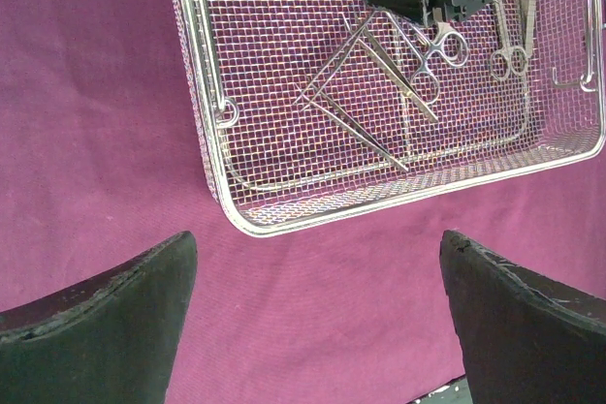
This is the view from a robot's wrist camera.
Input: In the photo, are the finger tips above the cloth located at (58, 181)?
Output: no
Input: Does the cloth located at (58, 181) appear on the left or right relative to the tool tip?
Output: left
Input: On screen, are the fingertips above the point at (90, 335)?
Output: yes
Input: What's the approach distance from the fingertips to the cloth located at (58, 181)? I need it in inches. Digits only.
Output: 3.2
